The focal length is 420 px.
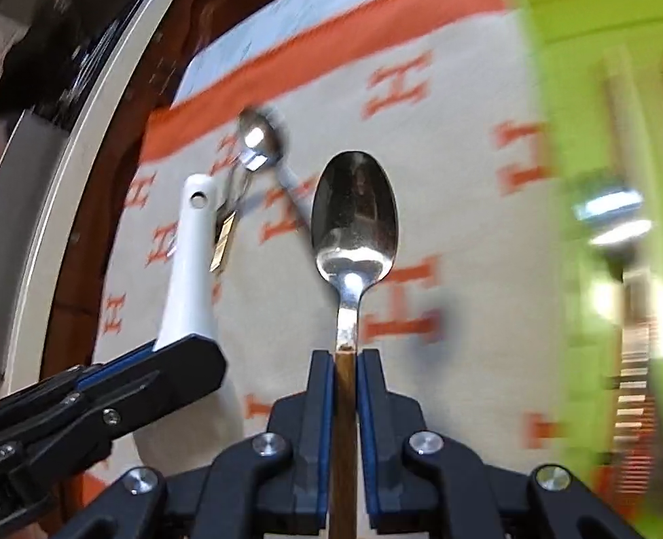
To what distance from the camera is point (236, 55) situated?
0.445m

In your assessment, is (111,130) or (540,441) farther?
(111,130)

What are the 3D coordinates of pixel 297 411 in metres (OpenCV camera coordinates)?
(-0.008, 0.034, 0.096)

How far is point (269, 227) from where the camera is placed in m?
0.288

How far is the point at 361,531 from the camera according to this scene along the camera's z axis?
17.7 cm

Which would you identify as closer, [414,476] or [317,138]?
[414,476]

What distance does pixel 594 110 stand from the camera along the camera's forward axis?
0.544ft

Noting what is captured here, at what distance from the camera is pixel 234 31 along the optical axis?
0.484 metres

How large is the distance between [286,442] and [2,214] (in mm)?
548

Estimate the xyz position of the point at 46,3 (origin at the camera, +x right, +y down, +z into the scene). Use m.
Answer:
(-0.516, -0.465, 0.494)

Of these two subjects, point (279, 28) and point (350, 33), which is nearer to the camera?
point (350, 33)

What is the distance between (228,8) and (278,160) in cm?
62.5

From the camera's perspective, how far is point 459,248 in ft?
0.643

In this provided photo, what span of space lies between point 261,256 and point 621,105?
241 mm

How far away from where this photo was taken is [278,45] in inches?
14.63

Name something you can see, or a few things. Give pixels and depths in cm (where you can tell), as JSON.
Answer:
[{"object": "shiny spoon", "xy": [613, 220], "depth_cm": 14.8}, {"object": "metal spoon", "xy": [356, 220], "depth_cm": 12.7}, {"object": "white spoon", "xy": [189, 275]}]

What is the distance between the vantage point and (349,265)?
0.125 meters

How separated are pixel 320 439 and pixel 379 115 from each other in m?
0.223
